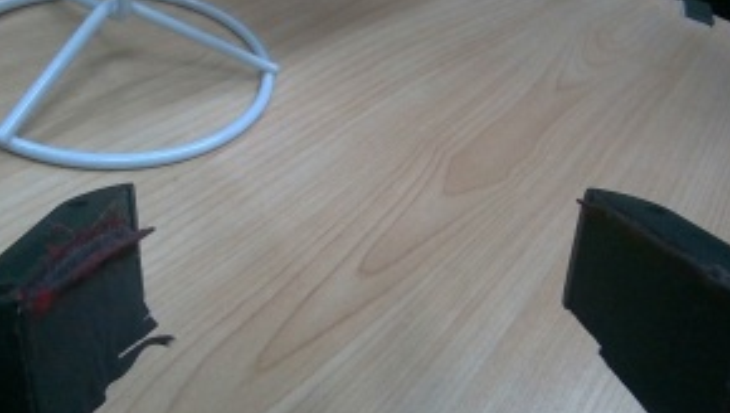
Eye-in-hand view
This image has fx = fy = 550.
<question>Find which of the spot at pixel 693,96 and the spot at pixel 665,358 lies farther from the camera.</question>
<answer>spot at pixel 693,96</answer>
<question>Range to the spot at pixel 247,245? Give it in cm. Digits only.</question>
<answer>17.9</answer>
<question>is the spot at pixel 177,368 more distant from the lens than the spot at pixel 376,248
Write 1 for yes and 0 for no.</question>
<answer>0</answer>
<question>How far away does the spot at pixel 159,363 sit from the point where this was shot? Give it in cm. Digits only.</question>
<answer>14.3</answer>
<question>What's the depth to the spot at pixel 142,358? Give it in cm. Digits only.</question>
<answer>14.2</answer>
